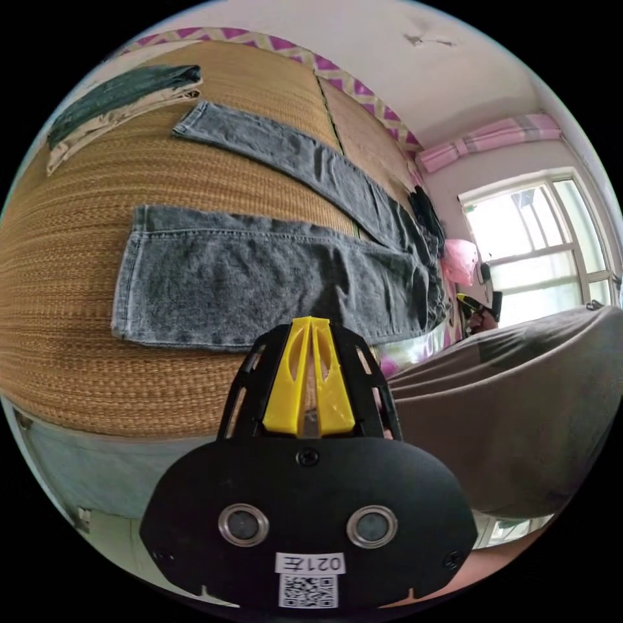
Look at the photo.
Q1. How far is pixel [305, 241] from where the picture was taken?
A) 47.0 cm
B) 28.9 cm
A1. B)

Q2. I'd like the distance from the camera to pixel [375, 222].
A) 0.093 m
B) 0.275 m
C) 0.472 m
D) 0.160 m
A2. C)

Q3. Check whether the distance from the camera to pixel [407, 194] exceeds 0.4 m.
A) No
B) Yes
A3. B)

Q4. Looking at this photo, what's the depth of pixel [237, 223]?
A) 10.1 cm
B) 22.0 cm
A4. B)

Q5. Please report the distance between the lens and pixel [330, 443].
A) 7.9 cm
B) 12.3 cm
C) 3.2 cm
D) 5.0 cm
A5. D)

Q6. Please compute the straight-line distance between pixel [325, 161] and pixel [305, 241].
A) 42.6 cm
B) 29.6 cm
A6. B)

